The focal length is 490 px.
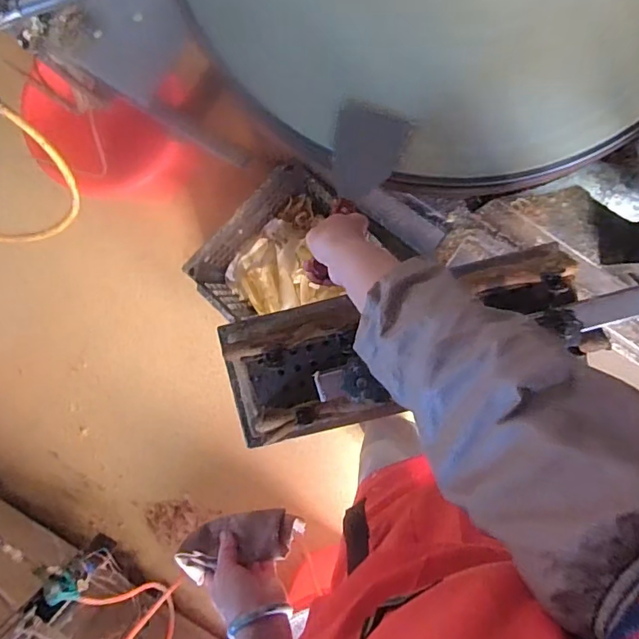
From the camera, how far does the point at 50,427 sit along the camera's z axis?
1.312m

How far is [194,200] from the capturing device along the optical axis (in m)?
1.270

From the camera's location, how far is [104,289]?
1.252 metres

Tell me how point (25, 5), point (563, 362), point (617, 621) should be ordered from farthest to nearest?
1. point (25, 5)
2. point (563, 362)
3. point (617, 621)

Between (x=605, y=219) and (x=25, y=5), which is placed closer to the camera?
(x=25, y=5)

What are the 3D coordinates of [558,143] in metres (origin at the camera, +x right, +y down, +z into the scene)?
(0.275, -0.202, 0.566)

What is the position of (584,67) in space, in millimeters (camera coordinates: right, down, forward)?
(299, -284, 554)

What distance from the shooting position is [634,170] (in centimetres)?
62.6

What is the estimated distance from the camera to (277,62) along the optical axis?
1.918ft

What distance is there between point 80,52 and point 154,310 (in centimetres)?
77.5

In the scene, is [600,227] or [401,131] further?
[600,227]

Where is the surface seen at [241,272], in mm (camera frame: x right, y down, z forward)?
(-191, -115, 1197)

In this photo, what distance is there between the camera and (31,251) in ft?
3.847

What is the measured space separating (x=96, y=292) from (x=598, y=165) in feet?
3.672

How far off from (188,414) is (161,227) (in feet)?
1.707

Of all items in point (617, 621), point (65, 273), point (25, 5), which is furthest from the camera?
point (65, 273)

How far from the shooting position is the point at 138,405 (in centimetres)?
134.7

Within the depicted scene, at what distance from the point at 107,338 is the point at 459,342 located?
117.6cm

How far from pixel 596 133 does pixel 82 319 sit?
1.175m

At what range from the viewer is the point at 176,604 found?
4.129 ft

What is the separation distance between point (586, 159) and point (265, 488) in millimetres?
1169

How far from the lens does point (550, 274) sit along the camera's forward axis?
499mm

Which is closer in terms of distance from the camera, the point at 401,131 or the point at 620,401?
the point at 620,401
